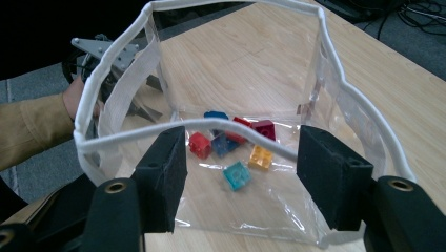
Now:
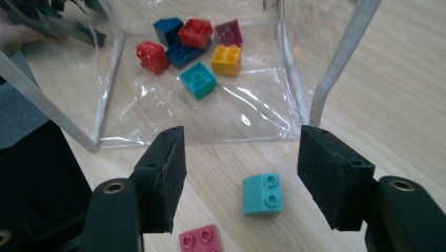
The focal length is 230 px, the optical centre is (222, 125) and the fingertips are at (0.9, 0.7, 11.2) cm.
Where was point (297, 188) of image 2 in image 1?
out of view
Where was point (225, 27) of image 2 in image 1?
[263, 128]
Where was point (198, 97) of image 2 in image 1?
[234, 188]
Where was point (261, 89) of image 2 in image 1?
[287, 190]
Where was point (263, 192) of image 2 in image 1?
out of view
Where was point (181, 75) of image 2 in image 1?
[223, 170]
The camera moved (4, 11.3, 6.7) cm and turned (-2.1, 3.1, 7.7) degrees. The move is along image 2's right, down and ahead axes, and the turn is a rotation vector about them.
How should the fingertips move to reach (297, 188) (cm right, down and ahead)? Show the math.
Match in image 1: out of view, so can't triangulate
Depth by eye ≈ 21.7 cm
Right of the camera = (x - centre x) · depth / focal length = (297 - 222) · 21.7 / 230 = 7.1 cm
Down from the camera = (y - centre y) · depth / focal length = (188 - 125) · 21.7 / 230 = 5.9 cm
From the fingertips = (right, down, depth) - fingertips = (7.1, 5.9, 21.7) - (0.9, 0.7, 11.2) = (6.2, 5.2, 10.5) cm
Would closing now pinch that exact spot? no
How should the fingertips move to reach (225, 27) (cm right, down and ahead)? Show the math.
Match in image 1: (263, 128)
Lens distortion: small
Without the rotation = (263, 128) rotated by (2.1, -3.1, -7.7) degrees = (250, 115)
Shift in y = 115 - 27 = 88 px
Pixels from centre = 115 - 125 = -10 px
Depth = (focal length · move down - pixels from centre · move ahead) / shift = (230 · 11.3 - (-10) · 6.7) / 88 = (2599 - (-67)) / 88 = 2666 / 88 = 30.3 cm
Right of the camera ≈ 0.4 cm
Down from the camera ≈ -13.1 cm
From the fingertips = (right, down, depth) - fingertips = (0.4, -13.1, 30.3) - (0.9, 0.7, 11.2) = (-0.5, -13.8, 19.1) cm
Would closing now pinch that exact spot? no
